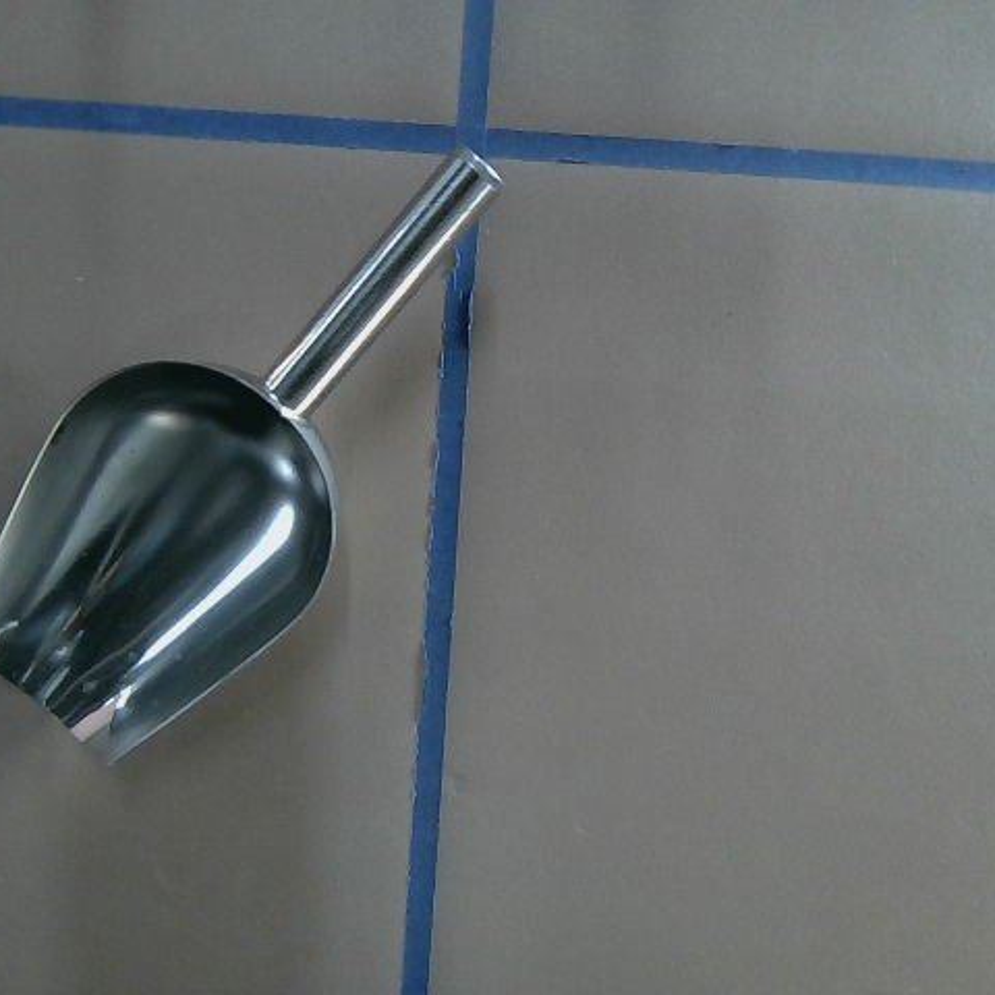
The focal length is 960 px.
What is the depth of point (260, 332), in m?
0.339
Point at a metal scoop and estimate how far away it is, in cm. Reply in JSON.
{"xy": [166, 539], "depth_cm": 31.1}
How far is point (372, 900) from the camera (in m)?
0.350
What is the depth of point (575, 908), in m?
0.351
